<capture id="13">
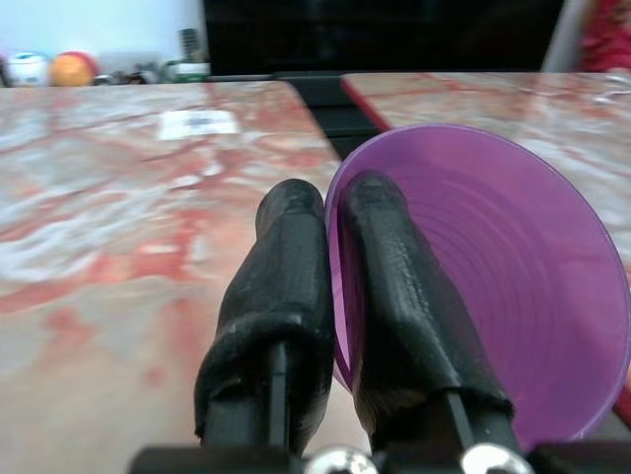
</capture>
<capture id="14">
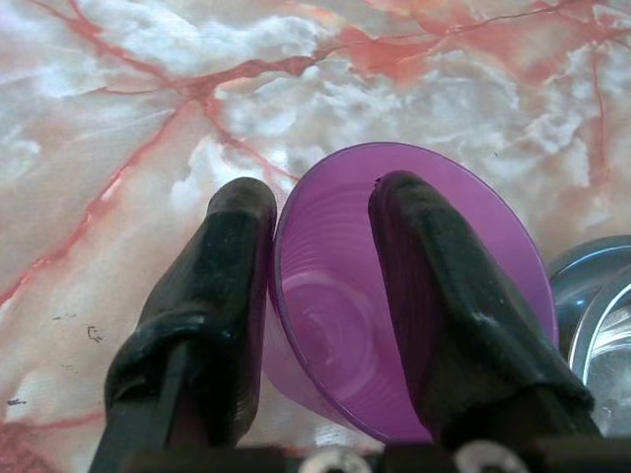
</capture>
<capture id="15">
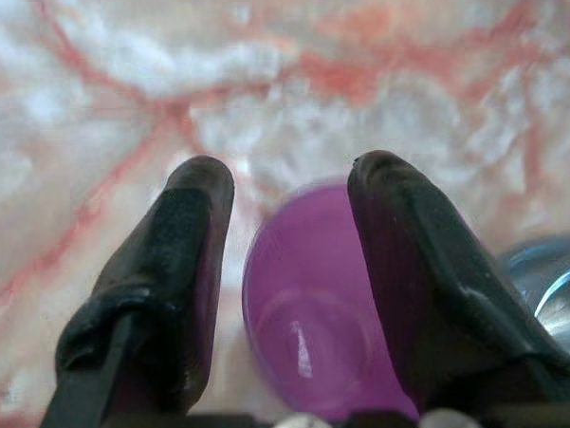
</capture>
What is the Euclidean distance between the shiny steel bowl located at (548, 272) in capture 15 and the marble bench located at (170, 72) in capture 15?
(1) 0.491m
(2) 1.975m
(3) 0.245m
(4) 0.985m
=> (3) 0.245m
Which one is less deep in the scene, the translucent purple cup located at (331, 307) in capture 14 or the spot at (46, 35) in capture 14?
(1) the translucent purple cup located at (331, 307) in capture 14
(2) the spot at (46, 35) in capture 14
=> (1) the translucent purple cup located at (331, 307) in capture 14
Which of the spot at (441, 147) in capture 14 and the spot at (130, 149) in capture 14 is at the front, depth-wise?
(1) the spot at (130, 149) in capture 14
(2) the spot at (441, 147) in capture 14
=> (1) the spot at (130, 149) in capture 14
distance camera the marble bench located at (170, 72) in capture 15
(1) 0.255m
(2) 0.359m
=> (1) 0.255m
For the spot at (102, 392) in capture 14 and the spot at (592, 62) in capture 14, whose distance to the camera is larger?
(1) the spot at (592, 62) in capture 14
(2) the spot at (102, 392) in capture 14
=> (1) the spot at (592, 62) in capture 14
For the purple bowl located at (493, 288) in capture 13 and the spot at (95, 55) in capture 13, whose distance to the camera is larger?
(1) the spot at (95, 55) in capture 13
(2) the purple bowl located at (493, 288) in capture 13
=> (1) the spot at (95, 55) in capture 13
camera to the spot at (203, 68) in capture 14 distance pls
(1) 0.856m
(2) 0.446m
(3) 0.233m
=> (3) 0.233m
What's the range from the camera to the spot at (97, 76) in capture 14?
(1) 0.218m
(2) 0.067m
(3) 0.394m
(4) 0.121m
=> (1) 0.218m
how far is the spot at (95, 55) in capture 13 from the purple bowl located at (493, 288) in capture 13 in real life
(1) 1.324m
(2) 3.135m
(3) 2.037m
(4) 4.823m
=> (1) 1.324m
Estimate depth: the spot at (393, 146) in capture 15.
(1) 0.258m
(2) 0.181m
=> (1) 0.258m
